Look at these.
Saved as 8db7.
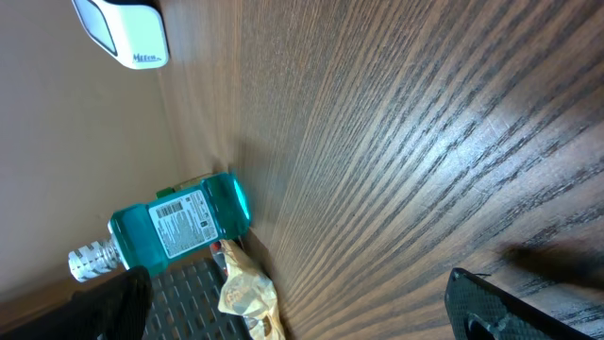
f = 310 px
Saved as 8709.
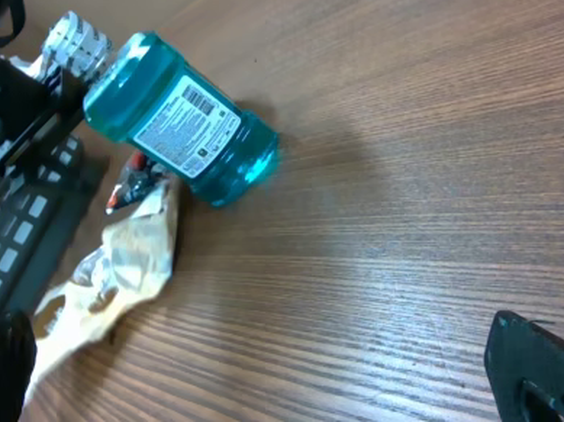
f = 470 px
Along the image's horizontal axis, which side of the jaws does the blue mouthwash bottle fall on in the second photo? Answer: left
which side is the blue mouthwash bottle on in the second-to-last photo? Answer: left
